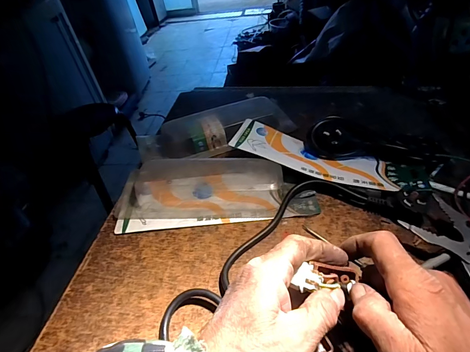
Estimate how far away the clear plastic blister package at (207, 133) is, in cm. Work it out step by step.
Edge pixels: (139, 152), (284, 111)
Physical size: about 23.2 cm
Apparent size = sqrt((284 - 139)^2 + (152 - 111)^2) = 151 px
Focal length: about 310 px
Distance = focal length * physical size / apparent size = 310 * 23.2 / 151 = 47.6 cm
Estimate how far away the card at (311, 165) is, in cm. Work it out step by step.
Edge pixels: (237, 133), (429, 187)
Physical size: about 26.5 cm
Apparent size = sqrt((429 - 237)^2 + (187 - 133)^2) = 199 px
Distance = focal length * physical size / apparent size = 310 * 26.5 / 199 = 41.3 cm
